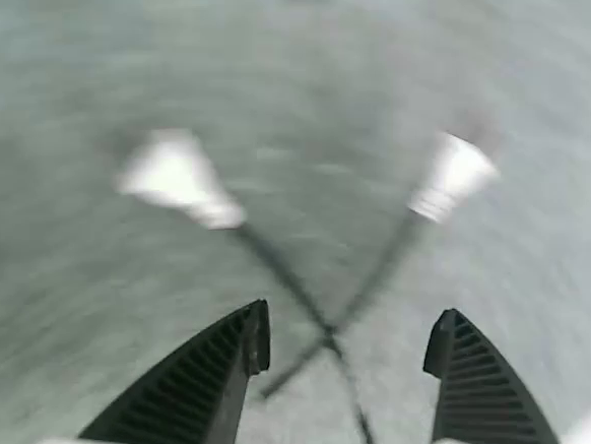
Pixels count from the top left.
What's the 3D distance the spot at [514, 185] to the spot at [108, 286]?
20.7 centimeters.
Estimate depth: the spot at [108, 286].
17.1 centimeters.
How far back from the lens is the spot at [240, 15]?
15.2 centimeters.
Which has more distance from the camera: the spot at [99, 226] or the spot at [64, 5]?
The spot at [99, 226].
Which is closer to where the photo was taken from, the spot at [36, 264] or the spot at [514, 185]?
The spot at [36, 264].
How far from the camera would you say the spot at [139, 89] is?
14.7 centimeters.
